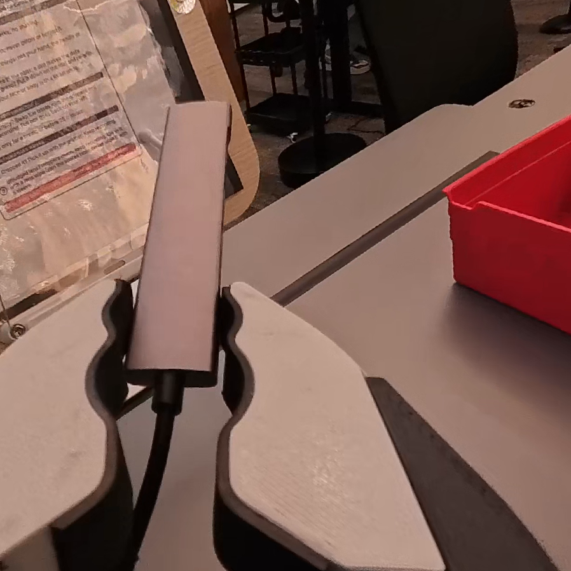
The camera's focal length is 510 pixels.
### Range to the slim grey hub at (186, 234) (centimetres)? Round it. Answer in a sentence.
The camera is separated from the slim grey hub at (186, 234) by 13 centimetres.

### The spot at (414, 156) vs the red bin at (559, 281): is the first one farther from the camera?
Yes.

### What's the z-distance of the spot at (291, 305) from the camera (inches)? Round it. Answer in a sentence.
In this image, the depth of the spot at (291, 305) is roughly 22 inches.

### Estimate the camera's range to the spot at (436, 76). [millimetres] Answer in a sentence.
In this image, the depth of the spot at (436, 76) is roughly 1093 millimetres.

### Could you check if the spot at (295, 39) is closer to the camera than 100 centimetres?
No.

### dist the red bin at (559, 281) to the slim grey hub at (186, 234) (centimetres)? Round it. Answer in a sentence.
The direct distance between the red bin at (559, 281) and the slim grey hub at (186, 234) works out to 40 centimetres.

